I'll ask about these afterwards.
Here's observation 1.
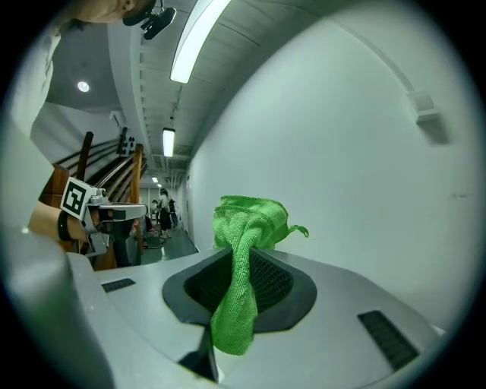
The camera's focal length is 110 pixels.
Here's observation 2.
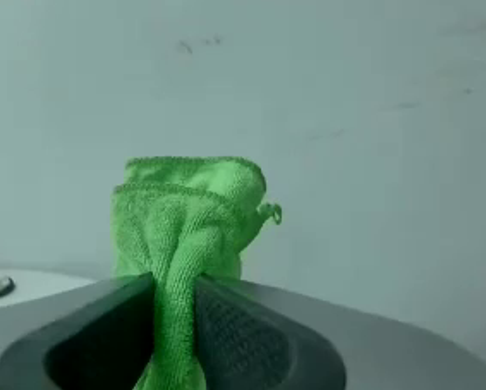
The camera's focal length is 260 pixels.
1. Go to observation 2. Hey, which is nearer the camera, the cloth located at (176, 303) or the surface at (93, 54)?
It looks like the cloth located at (176, 303) is nearer.
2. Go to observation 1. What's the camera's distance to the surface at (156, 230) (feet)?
8.1 ft.
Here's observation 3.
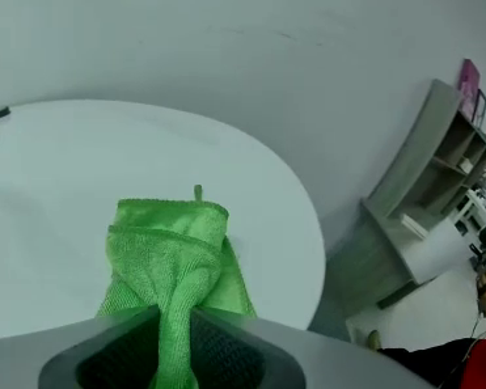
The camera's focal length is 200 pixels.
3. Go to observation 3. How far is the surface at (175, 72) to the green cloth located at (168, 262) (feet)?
Approximately 1.6 ft.
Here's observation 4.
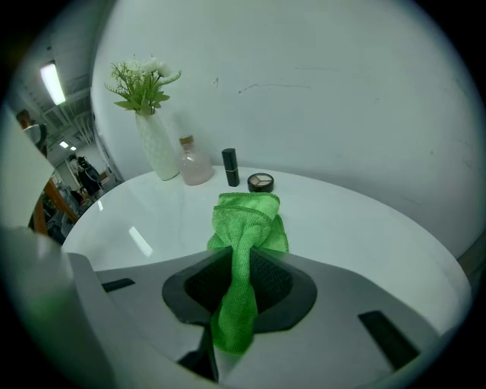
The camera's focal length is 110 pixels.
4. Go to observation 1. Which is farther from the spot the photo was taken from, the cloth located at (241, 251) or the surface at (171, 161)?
The surface at (171, 161), I'd say.
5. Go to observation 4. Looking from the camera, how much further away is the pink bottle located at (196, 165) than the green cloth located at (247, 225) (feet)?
By about 0.4 ft.
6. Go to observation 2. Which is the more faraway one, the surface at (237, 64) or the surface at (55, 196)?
The surface at (55, 196), by depth.
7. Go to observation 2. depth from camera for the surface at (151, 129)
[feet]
Looks like 1.1 ft.
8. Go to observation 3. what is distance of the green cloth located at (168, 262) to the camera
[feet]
About 0.4 ft from the camera.
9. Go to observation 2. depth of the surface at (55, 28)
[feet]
Maybe 0.9 ft.
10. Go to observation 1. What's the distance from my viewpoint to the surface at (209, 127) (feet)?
Around 5.0 ft.
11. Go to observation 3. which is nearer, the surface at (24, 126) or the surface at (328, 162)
Closer: the surface at (24, 126)
